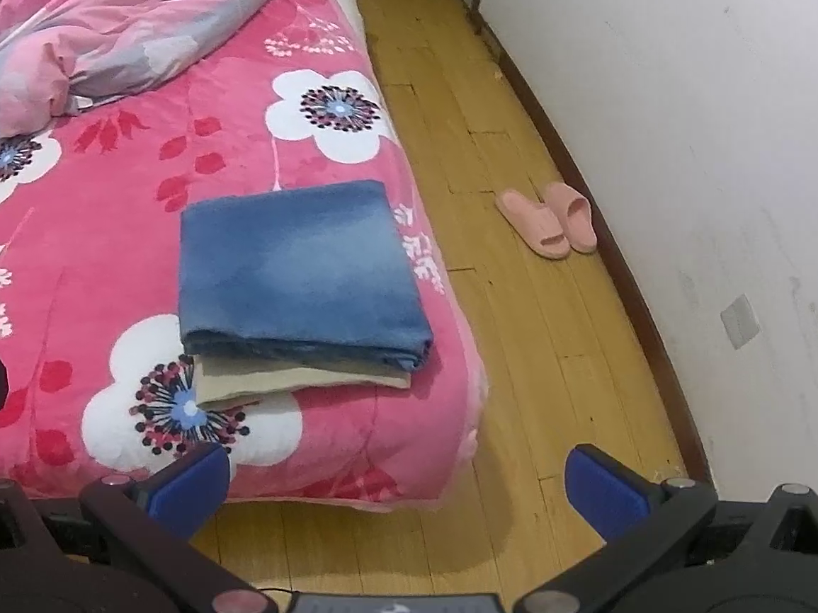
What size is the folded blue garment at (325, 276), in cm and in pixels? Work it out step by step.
True size ≈ 22.9 cm
Endpoints: (179, 276), (413, 276)
Apparent size = 413 − 179 = 234 px
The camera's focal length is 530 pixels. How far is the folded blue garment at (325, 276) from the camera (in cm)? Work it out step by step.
Depth = focal length × true size / apparent size = 530 × 22.9 / 234 = 51.9 cm
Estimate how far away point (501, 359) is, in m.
1.155
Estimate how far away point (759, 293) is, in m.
0.821
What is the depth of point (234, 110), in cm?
78.2
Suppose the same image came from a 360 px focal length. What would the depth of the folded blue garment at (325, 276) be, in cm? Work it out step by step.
Depth = focal length × true size / apparent size = 360 × 22.9 / 234 = 35.2 cm
